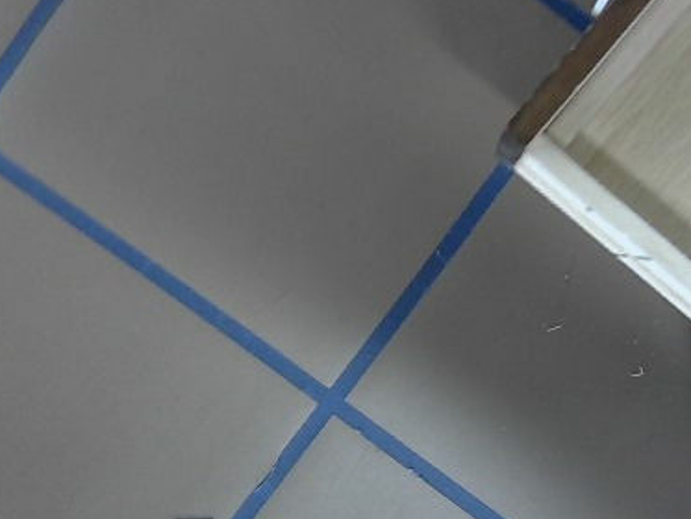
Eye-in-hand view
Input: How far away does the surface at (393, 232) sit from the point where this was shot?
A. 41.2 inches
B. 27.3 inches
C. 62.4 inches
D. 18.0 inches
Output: D
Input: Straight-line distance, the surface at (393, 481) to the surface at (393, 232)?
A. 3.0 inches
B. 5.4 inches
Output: B
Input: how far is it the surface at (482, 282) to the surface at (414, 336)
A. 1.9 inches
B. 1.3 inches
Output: A
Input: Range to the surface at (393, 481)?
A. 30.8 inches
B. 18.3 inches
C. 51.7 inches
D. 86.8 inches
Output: B
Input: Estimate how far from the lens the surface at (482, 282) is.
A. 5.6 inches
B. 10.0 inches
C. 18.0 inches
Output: C
